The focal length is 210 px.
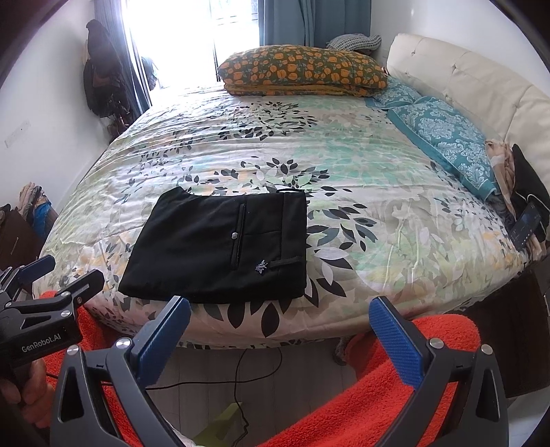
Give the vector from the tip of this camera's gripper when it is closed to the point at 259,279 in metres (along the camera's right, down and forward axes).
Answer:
(-0.027, 0.022, 0.156)

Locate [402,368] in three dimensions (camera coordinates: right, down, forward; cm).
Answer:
(5.6, 5.9, 6.9)

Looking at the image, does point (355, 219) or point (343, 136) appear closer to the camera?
point (355, 219)

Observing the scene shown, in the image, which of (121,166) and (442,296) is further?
(121,166)

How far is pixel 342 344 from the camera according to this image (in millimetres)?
574

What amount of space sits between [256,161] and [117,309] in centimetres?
51.0

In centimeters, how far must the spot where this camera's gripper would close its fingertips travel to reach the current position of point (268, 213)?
23.0

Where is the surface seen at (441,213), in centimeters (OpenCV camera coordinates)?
(41.9, -6.0, 42.3)

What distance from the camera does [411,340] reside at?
0.070 metres

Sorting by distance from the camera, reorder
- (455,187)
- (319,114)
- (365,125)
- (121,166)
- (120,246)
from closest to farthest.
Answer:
(120,246) < (455,187) < (121,166) < (365,125) < (319,114)

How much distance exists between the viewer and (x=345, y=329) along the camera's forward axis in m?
0.325

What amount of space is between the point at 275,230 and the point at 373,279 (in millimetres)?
189

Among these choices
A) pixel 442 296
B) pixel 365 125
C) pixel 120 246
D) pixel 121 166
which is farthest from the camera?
pixel 365 125

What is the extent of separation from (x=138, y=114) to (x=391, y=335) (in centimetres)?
315.5

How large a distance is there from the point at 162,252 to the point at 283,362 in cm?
55.0

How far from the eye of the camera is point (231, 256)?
0.313 metres

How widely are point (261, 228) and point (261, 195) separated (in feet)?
0.242

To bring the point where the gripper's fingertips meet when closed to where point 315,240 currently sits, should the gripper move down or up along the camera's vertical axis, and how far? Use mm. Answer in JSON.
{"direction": "up", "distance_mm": 29}

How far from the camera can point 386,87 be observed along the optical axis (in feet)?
2.929

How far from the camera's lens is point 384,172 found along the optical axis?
53.5cm

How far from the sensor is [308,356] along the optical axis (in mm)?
640

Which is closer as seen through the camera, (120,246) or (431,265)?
(431,265)

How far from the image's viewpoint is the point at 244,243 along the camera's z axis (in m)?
0.324

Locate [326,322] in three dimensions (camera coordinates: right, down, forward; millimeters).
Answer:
(78, 140, 318)

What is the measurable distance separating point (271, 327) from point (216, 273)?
122mm

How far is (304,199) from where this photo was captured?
1.157 feet

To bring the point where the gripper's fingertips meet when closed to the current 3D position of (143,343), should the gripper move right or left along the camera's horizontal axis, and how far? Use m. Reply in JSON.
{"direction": "left", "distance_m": 0.058}
